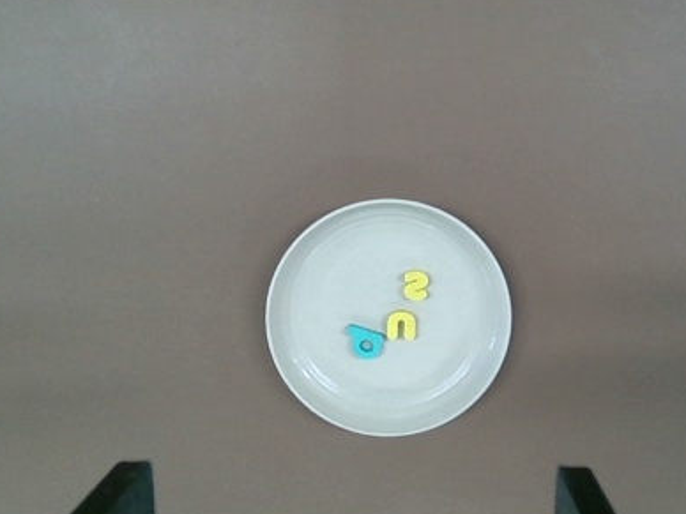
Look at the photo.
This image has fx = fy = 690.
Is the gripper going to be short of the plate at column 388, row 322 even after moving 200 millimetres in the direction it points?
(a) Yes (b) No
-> a
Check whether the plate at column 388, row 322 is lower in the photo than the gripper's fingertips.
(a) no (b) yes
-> a
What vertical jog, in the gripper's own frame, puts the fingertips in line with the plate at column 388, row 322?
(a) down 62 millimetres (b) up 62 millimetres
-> a
